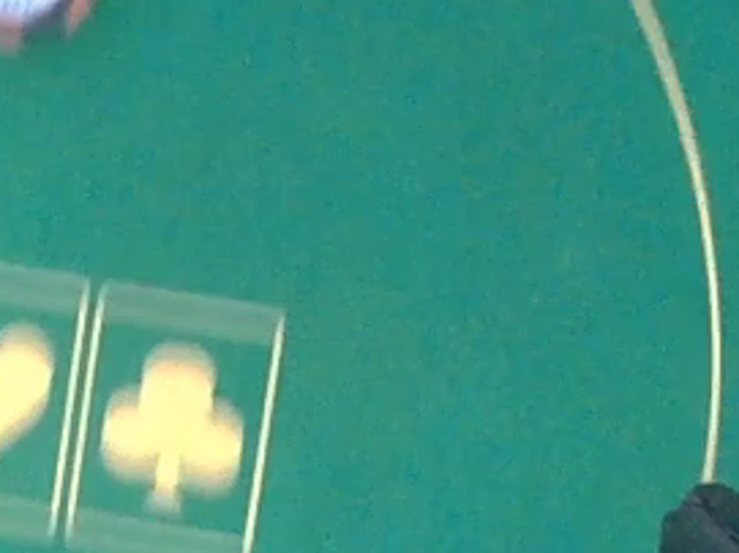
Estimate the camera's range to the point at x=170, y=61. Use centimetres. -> 23.5 cm
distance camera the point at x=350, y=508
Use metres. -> 0.250 m
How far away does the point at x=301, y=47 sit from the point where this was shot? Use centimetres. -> 23.4 cm
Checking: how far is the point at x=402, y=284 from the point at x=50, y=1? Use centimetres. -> 10.0 cm
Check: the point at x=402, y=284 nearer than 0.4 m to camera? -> yep
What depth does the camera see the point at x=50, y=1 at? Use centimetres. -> 22.2 cm
